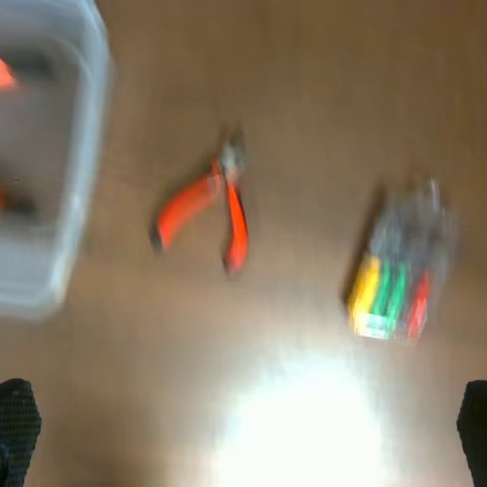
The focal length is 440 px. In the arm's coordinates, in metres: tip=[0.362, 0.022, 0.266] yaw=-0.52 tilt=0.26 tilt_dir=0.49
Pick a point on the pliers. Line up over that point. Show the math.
Pliers: at (191, 200)
Where the gripper would land: (200, 215)
Gap right in the picture ≈ -0.008 m
Gap up in the picture ≈ 0.012 m
Picture right, in the arm's axes = (cos(yaw), sin(yaw)) = (cos(-0.52), sin(-0.52)) = (0.868, -0.497)
Picture up, in the arm's axes = (-sin(yaw), cos(yaw)) = (0.497, 0.868)
Move = gap right × picture right + gap up × picture up = -0.008 × (0.868, -0.497) + 0.012 × (0.497, 0.868) = (-0.001, 0.014) m
Goal = tip + move = (0.362, 0.022) + (-0.001, 0.014) = (0.361, 0.036) m
Length of the move = √((-0.001)² + 0.014²) = 0.014 m
Lined up before moving (within 0.02 m)? 0.014 < 0.02, so yes
